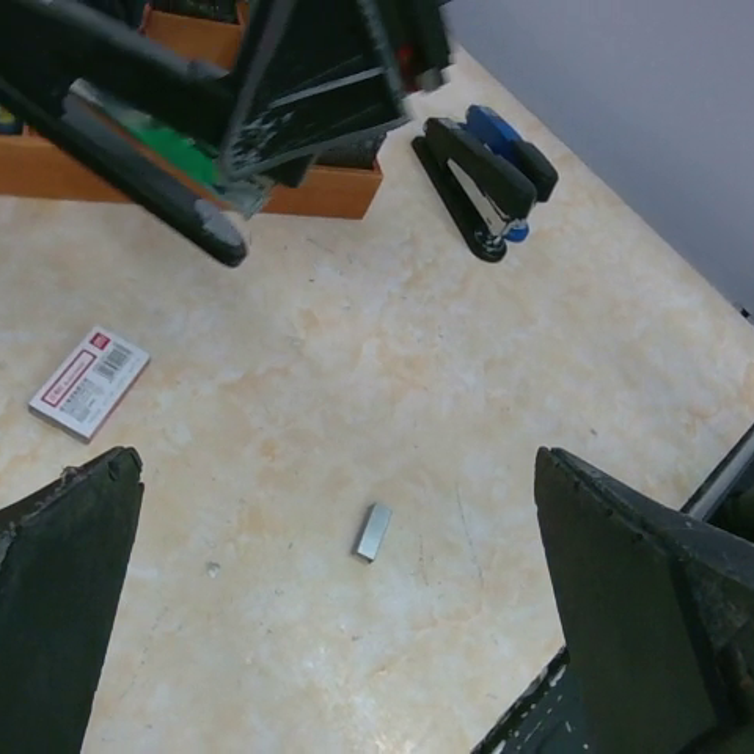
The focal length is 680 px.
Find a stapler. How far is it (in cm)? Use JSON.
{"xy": [494, 176], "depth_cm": 57.3}
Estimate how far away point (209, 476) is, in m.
0.41
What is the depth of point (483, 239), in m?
0.59
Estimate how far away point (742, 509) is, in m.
0.50
